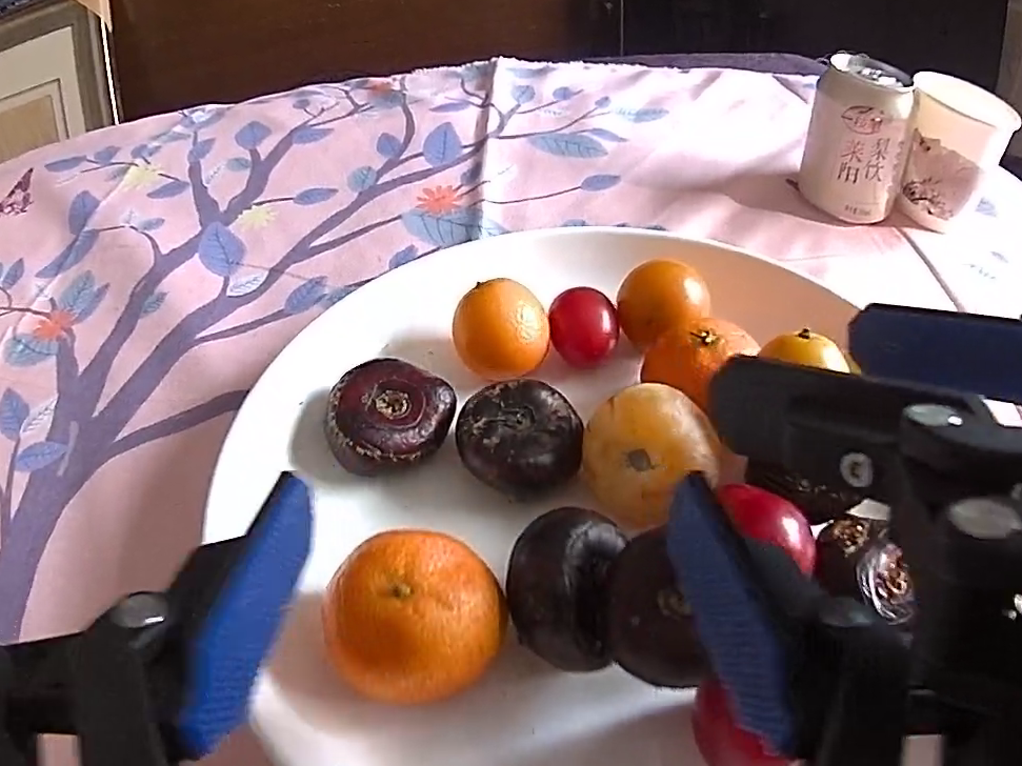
### The dark brown fruit located at (x=391, y=409) is how far from the camera? Give it in centimetres.
21.1 cm

### The orange located at (x=414, y=609) is how far from the camera? Give it in centimetres.
13.8 cm

### Planning a pinch grasp on the dark brown fruit located at (x=391, y=409): how wide is it? Give it in centimetres.
4.0 cm

